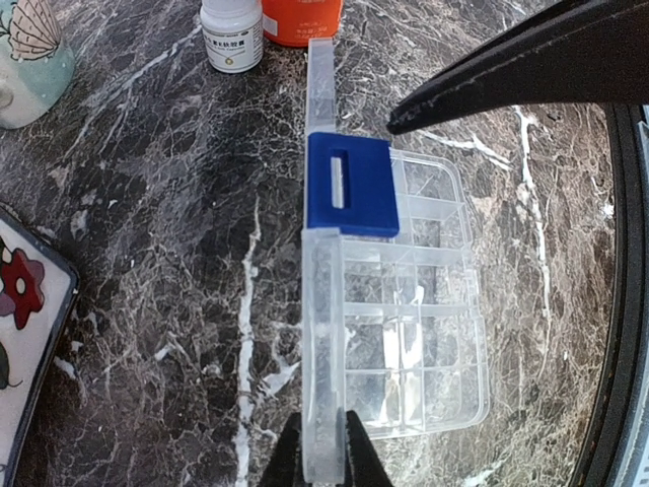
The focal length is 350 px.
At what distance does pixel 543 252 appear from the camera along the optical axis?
180mm

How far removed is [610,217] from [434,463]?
214 millimetres

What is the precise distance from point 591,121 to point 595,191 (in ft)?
0.238

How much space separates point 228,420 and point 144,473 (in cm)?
5.5

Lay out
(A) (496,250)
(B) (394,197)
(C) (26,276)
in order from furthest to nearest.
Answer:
(A) (496,250)
(C) (26,276)
(B) (394,197)

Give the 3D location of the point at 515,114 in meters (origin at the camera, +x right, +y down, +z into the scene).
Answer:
(0.140, -0.091, 0.205)

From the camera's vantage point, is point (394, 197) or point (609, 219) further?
point (609, 219)

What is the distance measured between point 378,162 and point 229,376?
118mm

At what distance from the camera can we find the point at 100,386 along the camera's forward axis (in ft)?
0.452

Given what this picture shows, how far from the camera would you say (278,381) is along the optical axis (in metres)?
0.149

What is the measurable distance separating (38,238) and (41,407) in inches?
3.49

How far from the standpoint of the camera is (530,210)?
0.186m

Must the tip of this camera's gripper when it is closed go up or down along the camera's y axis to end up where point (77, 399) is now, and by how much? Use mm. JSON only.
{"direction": "down", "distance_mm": 23}

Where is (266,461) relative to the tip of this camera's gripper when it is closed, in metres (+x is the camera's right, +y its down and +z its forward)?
(-0.025, 0.046, 0.046)

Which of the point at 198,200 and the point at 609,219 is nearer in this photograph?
the point at 198,200

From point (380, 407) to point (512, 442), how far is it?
0.281 ft

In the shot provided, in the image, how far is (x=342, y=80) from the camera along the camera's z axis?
193 mm

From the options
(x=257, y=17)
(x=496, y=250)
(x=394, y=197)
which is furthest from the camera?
(x=496, y=250)

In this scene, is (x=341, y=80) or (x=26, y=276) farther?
(x=341, y=80)

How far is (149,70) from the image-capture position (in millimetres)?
182

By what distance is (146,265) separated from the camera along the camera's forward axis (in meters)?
0.155

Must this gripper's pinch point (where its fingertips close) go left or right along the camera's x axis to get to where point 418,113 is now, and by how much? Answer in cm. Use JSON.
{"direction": "right", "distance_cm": 1.9}

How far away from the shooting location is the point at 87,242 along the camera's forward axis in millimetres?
154

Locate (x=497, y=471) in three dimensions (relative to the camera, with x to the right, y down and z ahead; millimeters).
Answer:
(100, 125, 146)

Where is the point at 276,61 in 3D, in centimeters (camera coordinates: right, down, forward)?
(-2.4, -11.2, 19.2)

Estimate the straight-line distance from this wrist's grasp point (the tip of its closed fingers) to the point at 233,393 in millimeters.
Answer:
68

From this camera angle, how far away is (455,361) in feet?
0.540
